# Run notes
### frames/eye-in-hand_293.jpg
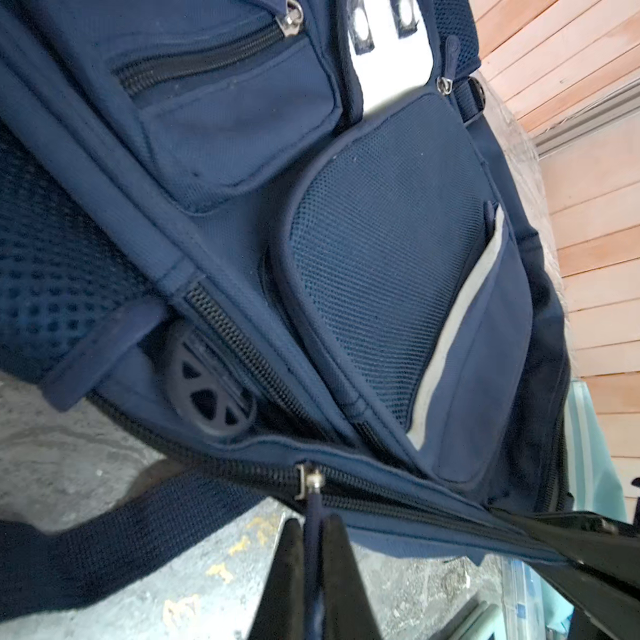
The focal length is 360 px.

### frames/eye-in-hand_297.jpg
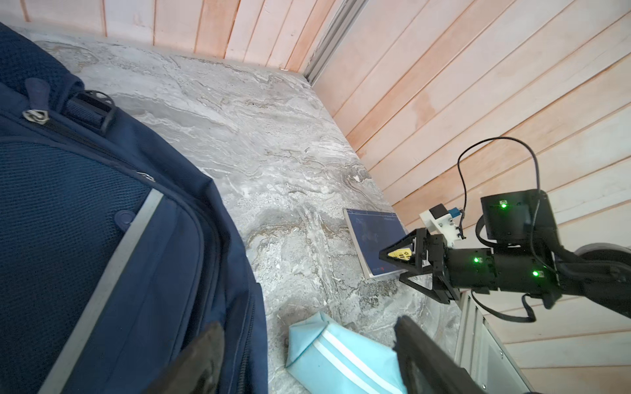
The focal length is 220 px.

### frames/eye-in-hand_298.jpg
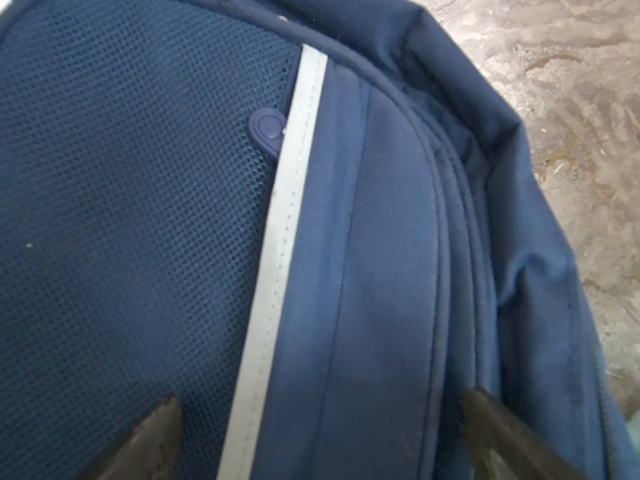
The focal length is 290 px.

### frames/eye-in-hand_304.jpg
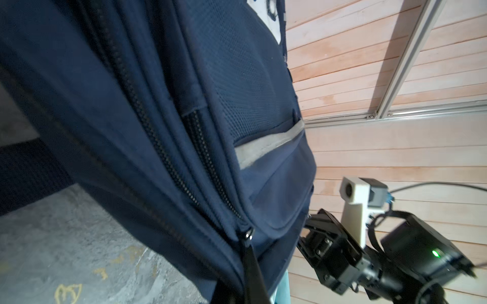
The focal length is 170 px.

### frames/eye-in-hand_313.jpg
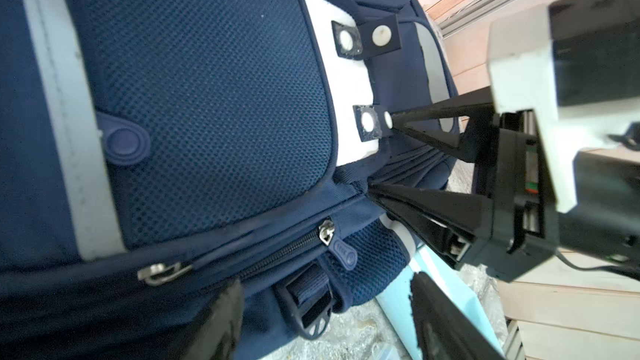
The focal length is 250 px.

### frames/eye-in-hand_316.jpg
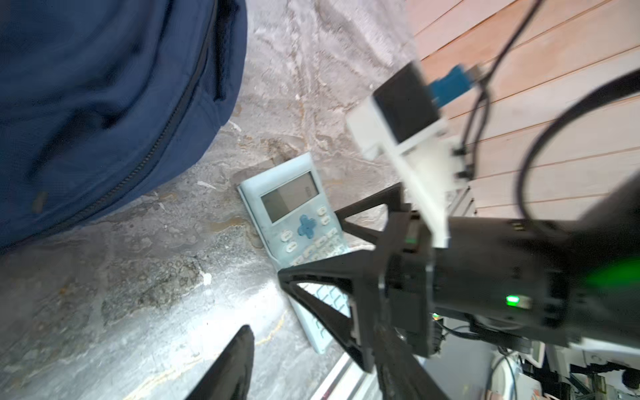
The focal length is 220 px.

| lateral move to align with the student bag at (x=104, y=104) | Left by 0.07 metres. |
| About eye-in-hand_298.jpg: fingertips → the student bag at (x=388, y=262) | 0.05 metres. |
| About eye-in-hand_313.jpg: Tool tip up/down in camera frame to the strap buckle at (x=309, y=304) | Down. |
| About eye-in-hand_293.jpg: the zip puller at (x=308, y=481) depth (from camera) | 0.10 metres. |
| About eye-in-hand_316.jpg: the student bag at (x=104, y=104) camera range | 0.08 metres. |
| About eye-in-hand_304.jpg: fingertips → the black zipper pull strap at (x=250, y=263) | 0.02 metres. |
